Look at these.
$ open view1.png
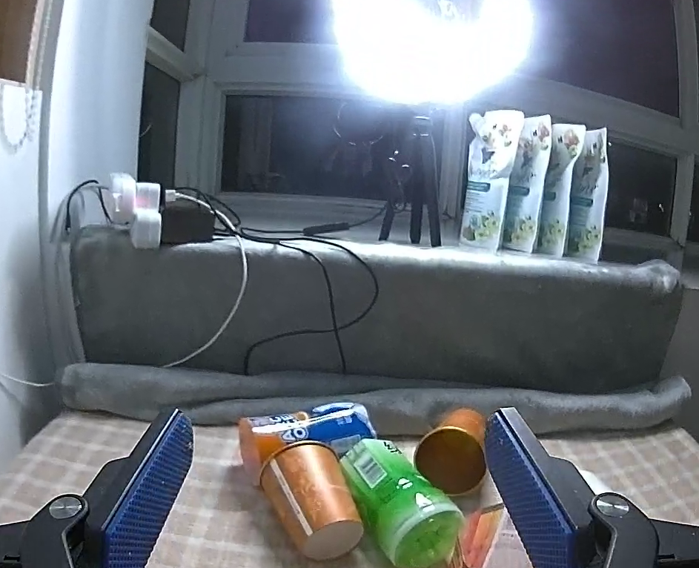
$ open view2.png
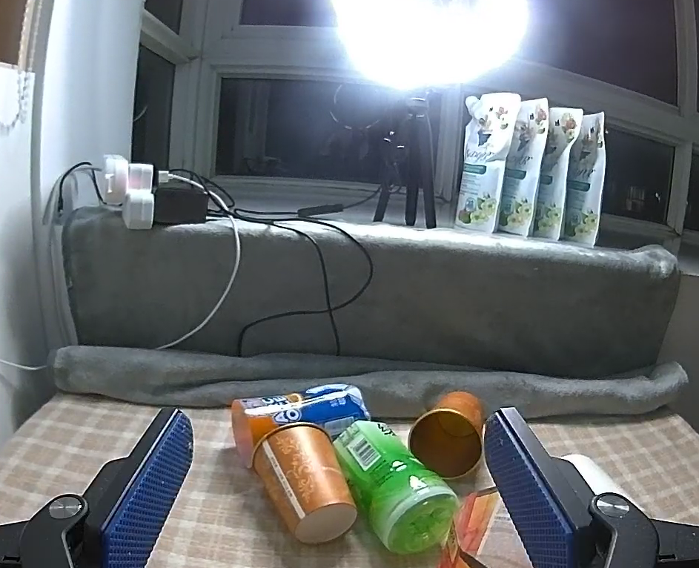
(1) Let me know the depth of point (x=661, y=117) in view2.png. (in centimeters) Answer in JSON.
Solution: {"answer_cm": 122.0}
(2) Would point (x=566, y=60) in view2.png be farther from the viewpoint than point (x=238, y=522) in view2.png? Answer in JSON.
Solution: {"answer": true}
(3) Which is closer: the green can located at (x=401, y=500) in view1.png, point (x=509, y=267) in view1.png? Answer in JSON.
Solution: {"answer": "green can located at (x=401, y=500) in view1.png"}
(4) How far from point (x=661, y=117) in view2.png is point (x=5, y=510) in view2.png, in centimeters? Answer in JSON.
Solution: {"answer_cm": 182.7}
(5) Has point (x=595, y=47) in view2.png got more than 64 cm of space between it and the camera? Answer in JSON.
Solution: {"answer": true}
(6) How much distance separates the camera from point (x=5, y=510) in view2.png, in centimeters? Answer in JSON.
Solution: {"answer_cm": 26.8}
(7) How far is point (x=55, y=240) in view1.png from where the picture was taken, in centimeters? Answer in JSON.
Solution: {"answer_cm": 49.8}
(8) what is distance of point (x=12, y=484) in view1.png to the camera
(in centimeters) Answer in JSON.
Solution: {"answer_cm": 31.8}
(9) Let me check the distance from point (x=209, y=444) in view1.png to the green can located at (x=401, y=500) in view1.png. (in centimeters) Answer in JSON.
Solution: {"answer_cm": 23.5}
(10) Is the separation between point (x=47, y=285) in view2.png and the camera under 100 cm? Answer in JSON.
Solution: {"answer": true}
